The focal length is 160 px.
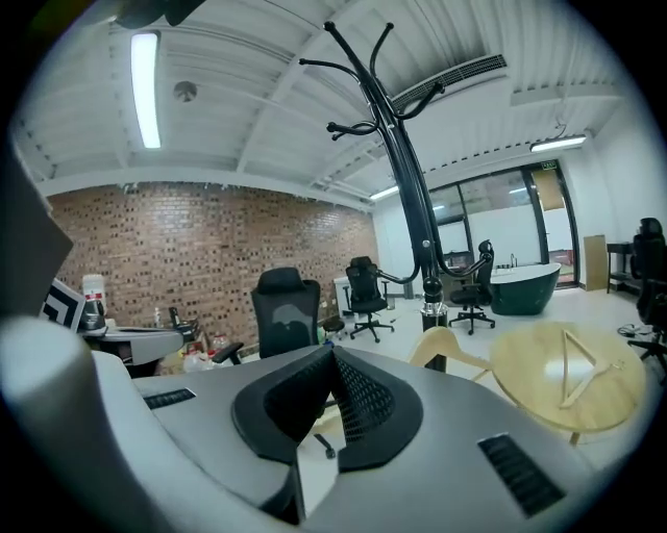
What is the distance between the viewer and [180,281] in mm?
2479

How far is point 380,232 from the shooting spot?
24.008 ft

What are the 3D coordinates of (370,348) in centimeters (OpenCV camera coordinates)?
(93.1, 175.7, 319.7)

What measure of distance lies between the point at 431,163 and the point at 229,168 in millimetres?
6378

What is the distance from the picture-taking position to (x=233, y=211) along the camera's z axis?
3.326 metres

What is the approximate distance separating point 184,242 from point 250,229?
4.953 feet

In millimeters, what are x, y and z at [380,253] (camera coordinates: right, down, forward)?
(2559, -719, 7429)

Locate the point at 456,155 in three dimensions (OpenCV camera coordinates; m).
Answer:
(4.322, -3.788, 3.753)

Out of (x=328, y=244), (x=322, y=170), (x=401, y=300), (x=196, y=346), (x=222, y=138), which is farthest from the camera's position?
(x=401, y=300)

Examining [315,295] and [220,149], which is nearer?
[315,295]

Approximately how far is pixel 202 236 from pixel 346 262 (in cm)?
453.5

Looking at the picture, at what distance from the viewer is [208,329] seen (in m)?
2.699

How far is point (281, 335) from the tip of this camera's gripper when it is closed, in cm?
170.3

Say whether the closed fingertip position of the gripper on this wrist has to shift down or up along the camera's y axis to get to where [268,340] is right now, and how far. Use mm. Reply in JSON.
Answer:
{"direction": "down", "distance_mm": 741}

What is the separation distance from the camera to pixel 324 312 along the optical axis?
4873 millimetres

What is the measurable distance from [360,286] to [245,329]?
3.036m

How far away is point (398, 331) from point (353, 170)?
15.795 feet

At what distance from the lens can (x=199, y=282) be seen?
2718 millimetres

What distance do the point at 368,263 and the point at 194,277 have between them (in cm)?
413.8

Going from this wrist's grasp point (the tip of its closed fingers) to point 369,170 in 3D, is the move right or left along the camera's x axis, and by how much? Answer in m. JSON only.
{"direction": "right", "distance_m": 1.402}

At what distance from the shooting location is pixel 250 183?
3.602m

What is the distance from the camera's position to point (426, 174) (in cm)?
523.5

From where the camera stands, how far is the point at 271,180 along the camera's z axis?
4009mm

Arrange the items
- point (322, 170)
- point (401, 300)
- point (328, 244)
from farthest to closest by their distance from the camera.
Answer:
1. point (401, 300)
2. point (328, 244)
3. point (322, 170)

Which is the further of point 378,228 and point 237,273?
point 378,228

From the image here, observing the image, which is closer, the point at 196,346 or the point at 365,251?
the point at 196,346

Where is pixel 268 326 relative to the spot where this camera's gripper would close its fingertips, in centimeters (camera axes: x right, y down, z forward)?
(-63.6, 57.5, 148.8)
